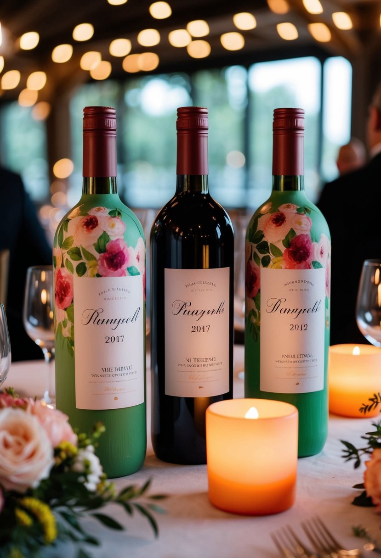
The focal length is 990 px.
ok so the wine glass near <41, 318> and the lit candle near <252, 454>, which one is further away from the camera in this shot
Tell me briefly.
The wine glass lies farther out.
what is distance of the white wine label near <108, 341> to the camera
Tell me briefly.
0.828 m.
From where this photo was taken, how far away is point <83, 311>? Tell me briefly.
The camera is 0.827 m from point <83, 311>.
